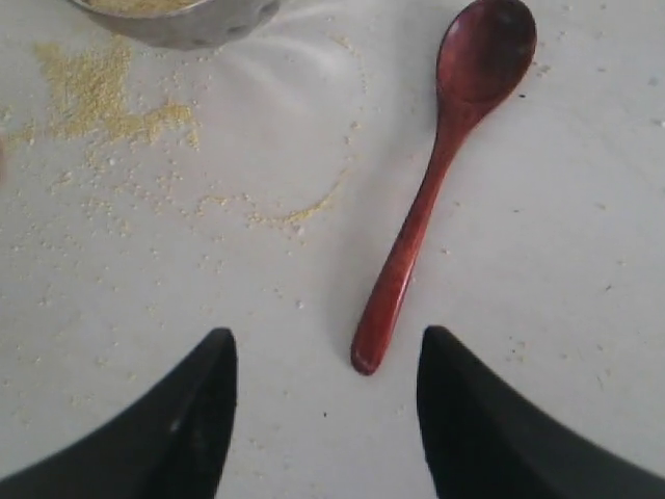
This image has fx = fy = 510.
With x increasing rightward, is the step dx from the image centre to the bowl at (178, 25) positive?
1: no 2: yes

1

Within the frame, could more equal-width items be lined up side by side to the left of the bowl at (178, 25) than to its right?
1: no 2: yes

1

